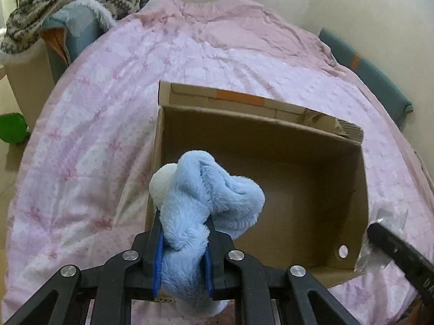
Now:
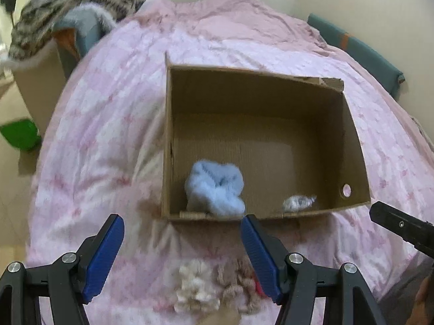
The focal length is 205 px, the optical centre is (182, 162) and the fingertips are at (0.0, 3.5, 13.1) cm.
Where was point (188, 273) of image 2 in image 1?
out of view
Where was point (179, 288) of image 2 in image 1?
out of view
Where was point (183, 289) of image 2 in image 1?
out of view
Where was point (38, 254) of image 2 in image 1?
[15, 292]
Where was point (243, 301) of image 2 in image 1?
out of view
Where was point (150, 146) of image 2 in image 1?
[135, 183]
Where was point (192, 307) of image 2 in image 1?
out of view
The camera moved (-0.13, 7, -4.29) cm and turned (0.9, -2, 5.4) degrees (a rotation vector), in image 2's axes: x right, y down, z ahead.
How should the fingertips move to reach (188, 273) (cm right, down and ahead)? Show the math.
Match in image 1: out of view, so can't triangulate
Depth ~ 20.4 cm
Right of the camera ~ 0.7 cm
Down from the camera ~ 12.4 cm
Offset = (right, down, depth) - fingertips = (0.7, 12.4, 20.4) - (0.0, 3.5, 13.1) = (0.7, 8.9, 7.3) cm
Is that point where the fingertips would close? no
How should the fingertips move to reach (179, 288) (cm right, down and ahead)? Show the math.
Match in image 1: out of view, so can't triangulate
Depth ~ 21.1 cm
Right of the camera ~ -0.3 cm
Down from the camera ~ 15.0 cm
Offset = (right, down, depth) - fingertips = (-0.3, 15.0, 21.1) - (0.0, 3.5, 13.1) = (-0.3, 11.5, 8.0) cm
Is that point where the fingertips would close? no
